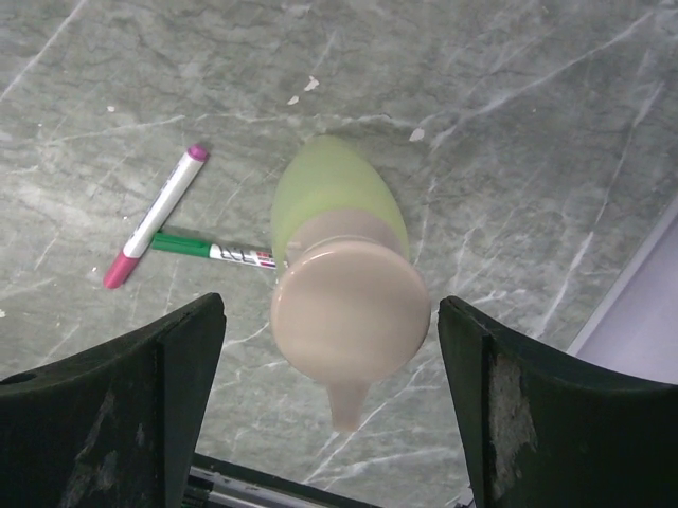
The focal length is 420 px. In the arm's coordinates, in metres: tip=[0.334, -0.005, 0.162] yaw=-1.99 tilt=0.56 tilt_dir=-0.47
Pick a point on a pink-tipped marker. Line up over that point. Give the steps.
Pink-tipped marker: pixel (196, 156)
Going straight down, the gripper lands at: (338, 298)
Gap right in the picture ≈ -0.091 m
Gap up in the picture ≈ 0.035 m
Picture right, in the arm's axes = (cos(yaw), sin(yaw)) = (cos(-1.99), sin(-1.99)) = (-0.407, -0.913)
Picture up, in the arm's axes = (-sin(yaw), cos(yaw)) = (0.913, -0.407)
Move = gap right * picture right + gap up * picture up = -0.091 * (-0.407, -0.913) + 0.035 * (0.913, -0.407) = (0.069, 0.069) m
Goal = tip + move = (0.334, -0.005) + (0.069, 0.069) = (0.403, 0.064) m
Distance to move = sqrt(0.069^2 + 0.069^2) = 0.098 m
Already lined up (within 0.02 m)? 0.098 >= 0.02, so no
